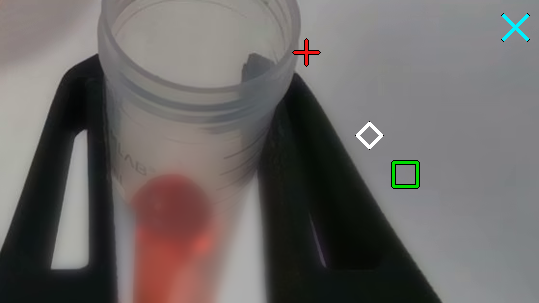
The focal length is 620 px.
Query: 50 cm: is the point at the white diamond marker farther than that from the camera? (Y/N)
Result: N
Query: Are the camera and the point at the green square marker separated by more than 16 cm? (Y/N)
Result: Y
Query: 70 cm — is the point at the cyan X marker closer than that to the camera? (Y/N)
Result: Y
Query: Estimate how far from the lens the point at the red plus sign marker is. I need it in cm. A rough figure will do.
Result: Roughly 30 cm
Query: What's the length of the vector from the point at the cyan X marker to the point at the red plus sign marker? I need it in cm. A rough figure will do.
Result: Roughly 9 cm
